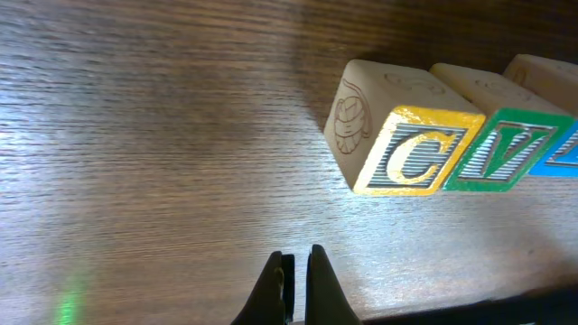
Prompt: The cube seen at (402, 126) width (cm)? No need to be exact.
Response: 4 cm.

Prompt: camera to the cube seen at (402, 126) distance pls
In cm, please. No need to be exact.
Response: 7 cm.

